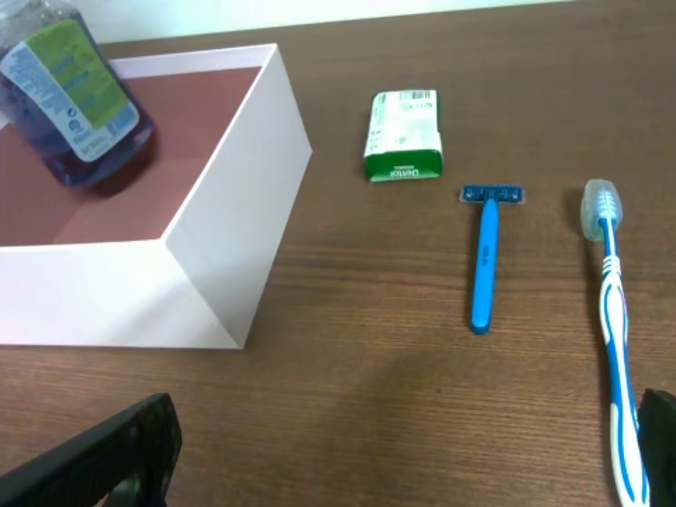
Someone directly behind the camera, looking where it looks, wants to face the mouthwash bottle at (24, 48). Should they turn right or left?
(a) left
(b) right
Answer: a
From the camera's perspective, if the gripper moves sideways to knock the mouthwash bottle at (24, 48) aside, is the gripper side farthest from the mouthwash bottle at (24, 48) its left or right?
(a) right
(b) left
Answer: a
